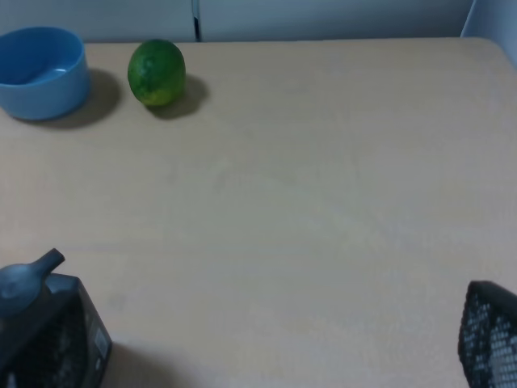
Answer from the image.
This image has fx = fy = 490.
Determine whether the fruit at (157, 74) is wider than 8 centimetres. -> No
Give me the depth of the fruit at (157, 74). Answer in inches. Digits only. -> 20.7
